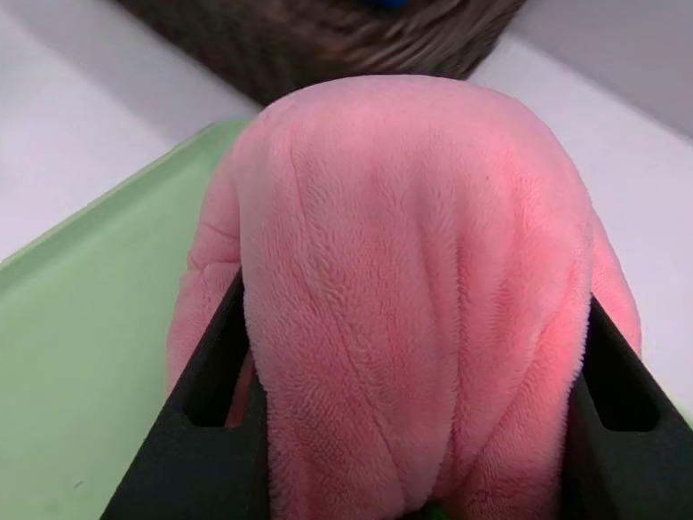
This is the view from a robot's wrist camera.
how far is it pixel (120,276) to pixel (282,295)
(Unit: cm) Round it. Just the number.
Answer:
18
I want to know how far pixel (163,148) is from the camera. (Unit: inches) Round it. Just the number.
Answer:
12
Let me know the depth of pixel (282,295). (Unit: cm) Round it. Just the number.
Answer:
9
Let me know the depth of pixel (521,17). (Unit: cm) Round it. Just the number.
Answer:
34
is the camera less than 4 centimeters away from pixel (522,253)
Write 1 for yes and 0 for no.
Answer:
0
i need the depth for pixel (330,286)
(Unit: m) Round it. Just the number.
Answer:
0.09
